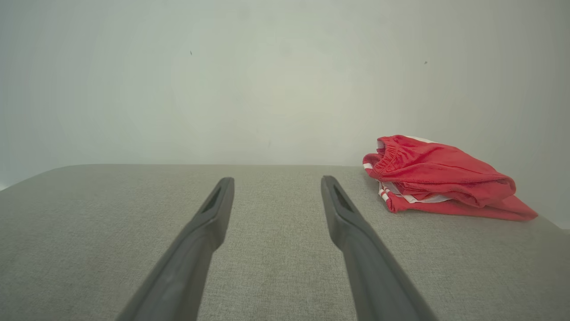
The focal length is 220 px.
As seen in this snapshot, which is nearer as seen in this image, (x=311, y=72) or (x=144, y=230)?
(x=144, y=230)

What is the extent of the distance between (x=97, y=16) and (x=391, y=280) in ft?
2.775

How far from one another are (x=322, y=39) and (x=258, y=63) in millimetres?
167

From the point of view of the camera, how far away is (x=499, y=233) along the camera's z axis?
272 millimetres

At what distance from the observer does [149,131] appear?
2.166 ft

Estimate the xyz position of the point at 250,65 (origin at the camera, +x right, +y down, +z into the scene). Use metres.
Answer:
(-0.089, -0.287, 0.561)

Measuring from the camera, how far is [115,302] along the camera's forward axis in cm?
19.7

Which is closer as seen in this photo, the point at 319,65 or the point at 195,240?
the point at 195,240

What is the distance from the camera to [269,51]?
0.545 metres

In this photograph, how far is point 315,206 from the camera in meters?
0.325

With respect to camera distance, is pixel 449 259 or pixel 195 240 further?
pixel 449 259

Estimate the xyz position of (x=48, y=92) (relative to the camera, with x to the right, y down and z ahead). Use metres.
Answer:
(-0.725, -0.257, 0.632)

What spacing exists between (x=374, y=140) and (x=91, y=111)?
843mm

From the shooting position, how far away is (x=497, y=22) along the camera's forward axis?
466 mm

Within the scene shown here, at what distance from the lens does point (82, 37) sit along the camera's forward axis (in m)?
0.569

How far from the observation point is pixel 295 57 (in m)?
0.545

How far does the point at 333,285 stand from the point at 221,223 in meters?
0.168

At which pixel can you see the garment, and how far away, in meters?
[438,178], 0.298 meters
